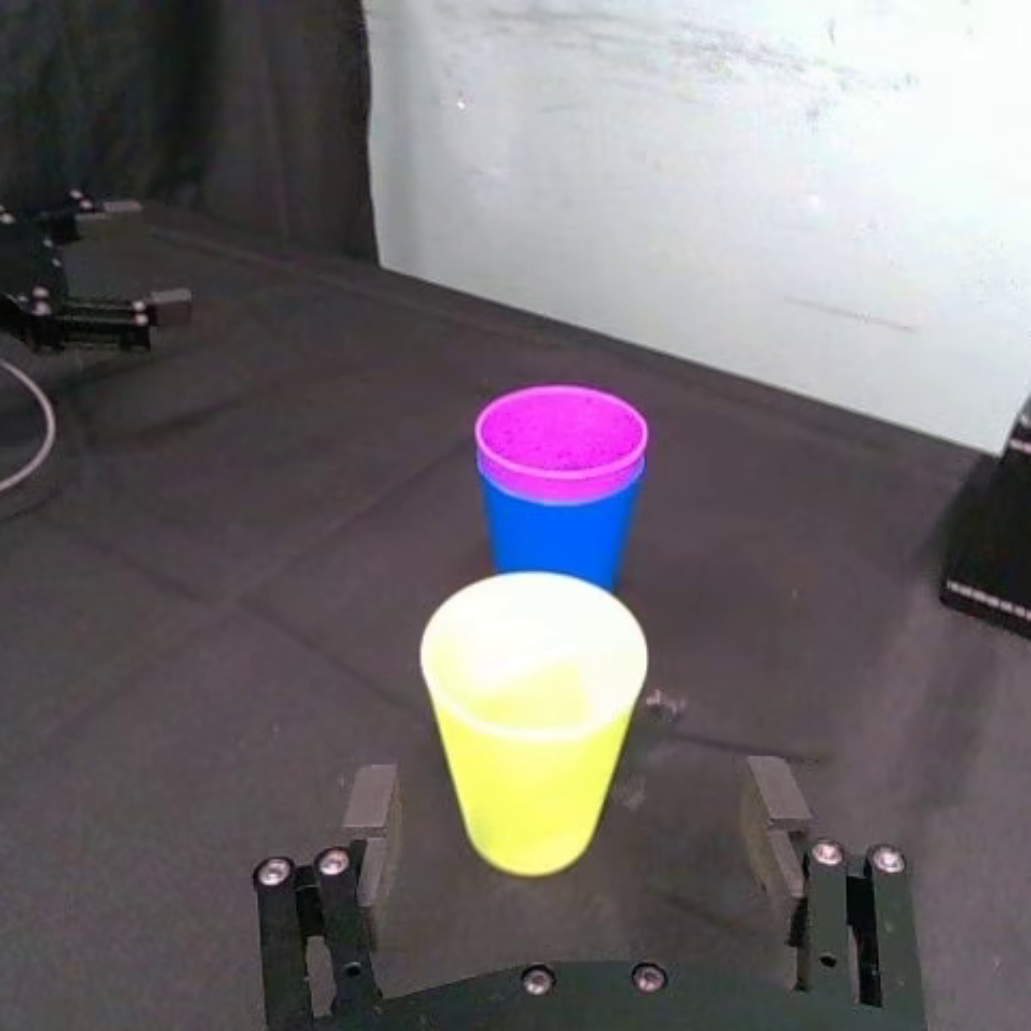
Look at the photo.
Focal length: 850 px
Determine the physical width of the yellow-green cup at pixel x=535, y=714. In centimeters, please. Roughly 5.8 centimeters.
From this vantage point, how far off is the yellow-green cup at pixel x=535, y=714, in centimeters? Roughly 28.8 centimeters.
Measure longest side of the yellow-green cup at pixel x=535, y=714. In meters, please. Roughly 0.093 meters.
